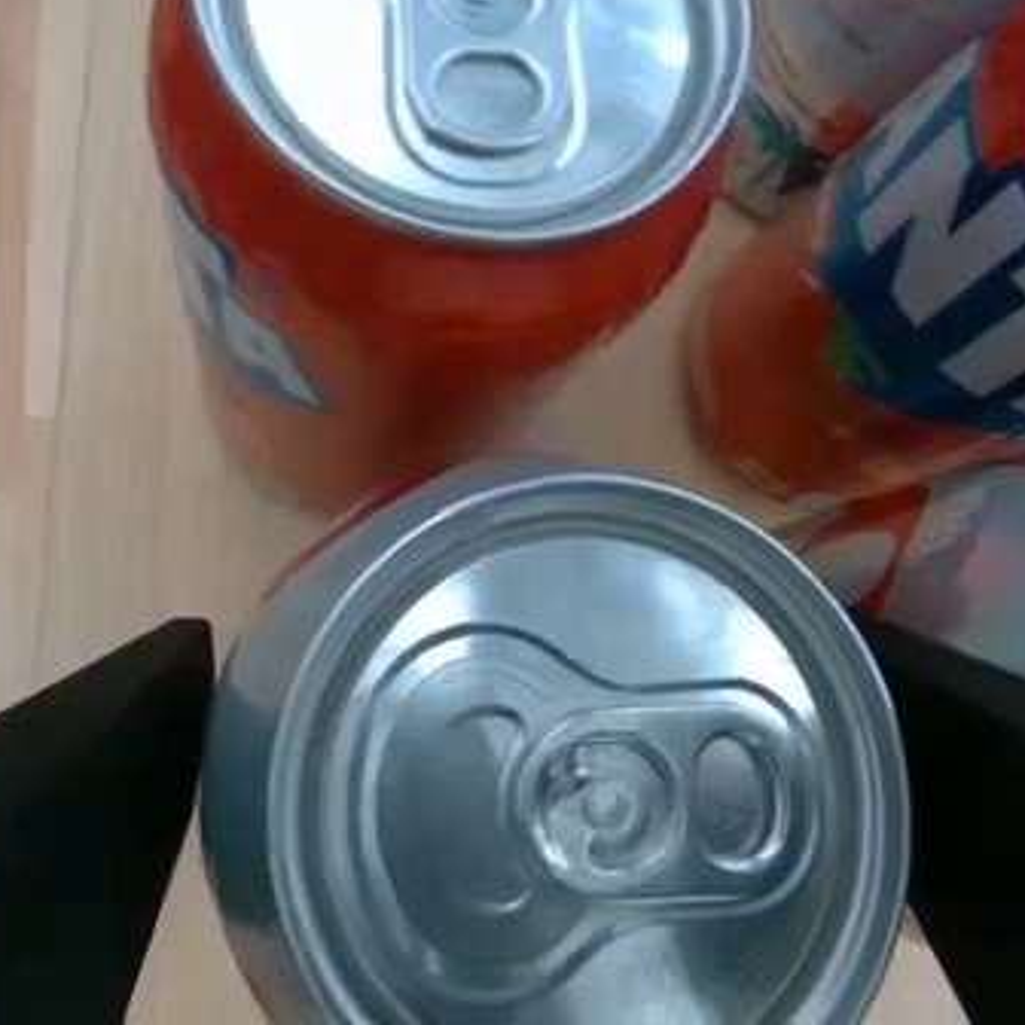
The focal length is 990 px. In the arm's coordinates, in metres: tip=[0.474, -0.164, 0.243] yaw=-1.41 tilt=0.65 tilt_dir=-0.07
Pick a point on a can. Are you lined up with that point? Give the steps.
Can: pixel (556, 751)
Going straight down, the gripper lands at: (535, 651)
Error right in the image ~ -0.006 m, after correcting for the viewing angle (in raw pixels, the point is right of the landing spot)
Error up in the image ~ -0.011 m
Image right, in the arm's axes = (cos(yaw), sin(yaw)) = (cos(-1.41), sin(-1.41)) = (0.160, -0.987)
Image up, in the arm's axes = (-sin(yaw), cos(yaw)) = (0.987, 0.160)
Move = error right * image right + error up * image up = -0.006 * (0.160, -0.987) + (-0.011) * (0.987, 0.160) = (-0.012, 0.004) m
Goal = tip + move = (0.474, -0.164) + (-0.012, 0.004) = (0.462, -0.160) m
Distance to move = sqrt((-0.012)**2 + 0.004**2) = 0.013 m
Lined up (within 0.02 m)? 0.013 < 0.02, so yes
